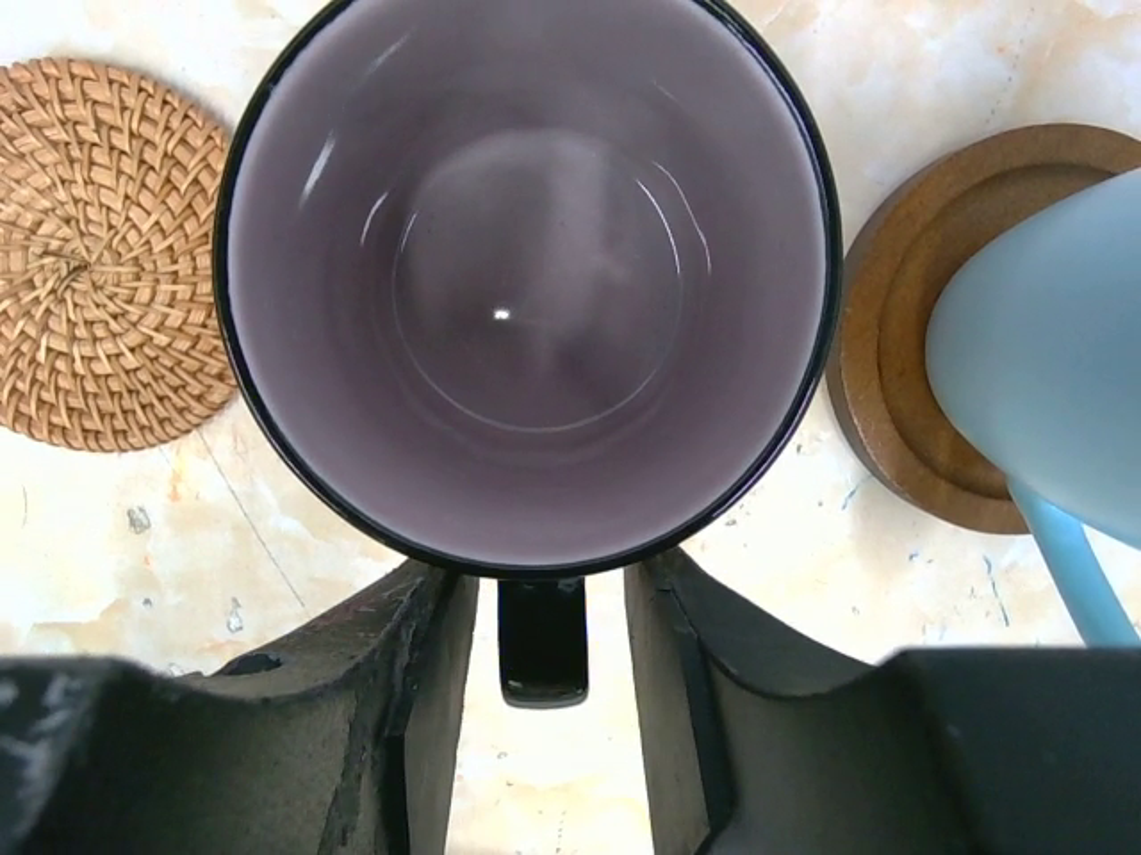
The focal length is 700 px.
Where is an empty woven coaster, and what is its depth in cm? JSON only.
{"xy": [98, 250], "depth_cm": 17.6}
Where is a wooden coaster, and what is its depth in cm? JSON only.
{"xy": [901, 357], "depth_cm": 18.6}
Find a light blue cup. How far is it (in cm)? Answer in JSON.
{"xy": [1052, 357], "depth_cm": 12.9}
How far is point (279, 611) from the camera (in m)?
0.20
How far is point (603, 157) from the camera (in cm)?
13.1
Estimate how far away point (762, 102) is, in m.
0.10
